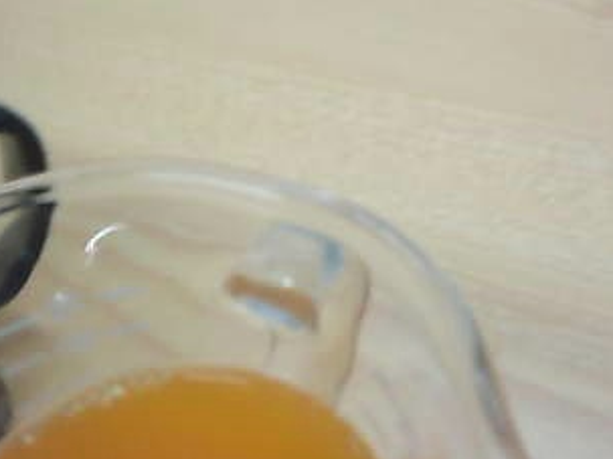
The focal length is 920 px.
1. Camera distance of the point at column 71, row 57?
The point at column 71, row 57 sits about 9.6 in away.
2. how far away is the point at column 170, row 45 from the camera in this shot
It's about 9.5 in away.
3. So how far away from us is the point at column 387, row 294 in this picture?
Depth: 6.4 in.
